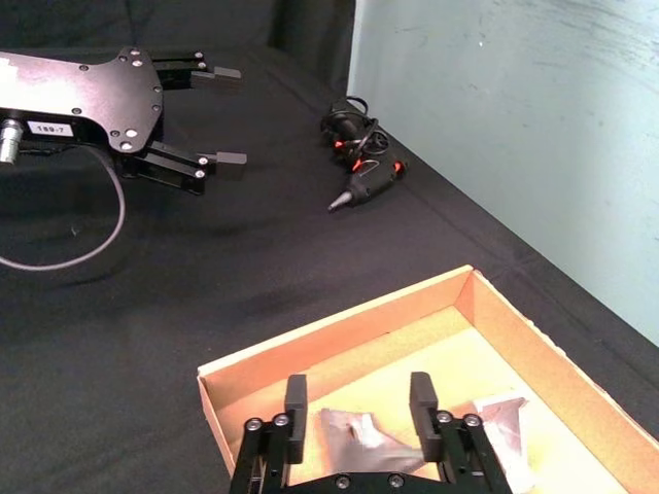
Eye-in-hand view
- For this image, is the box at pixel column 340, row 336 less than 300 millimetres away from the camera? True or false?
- True
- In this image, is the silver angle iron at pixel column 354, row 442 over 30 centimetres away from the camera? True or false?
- False
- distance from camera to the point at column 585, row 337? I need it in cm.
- 31.8 centimetres
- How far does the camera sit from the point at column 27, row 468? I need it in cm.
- 19.5 centimetres
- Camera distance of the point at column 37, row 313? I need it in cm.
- 25.7 centimetres
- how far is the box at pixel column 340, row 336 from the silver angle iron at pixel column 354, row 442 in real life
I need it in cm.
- 6.3 centimetres
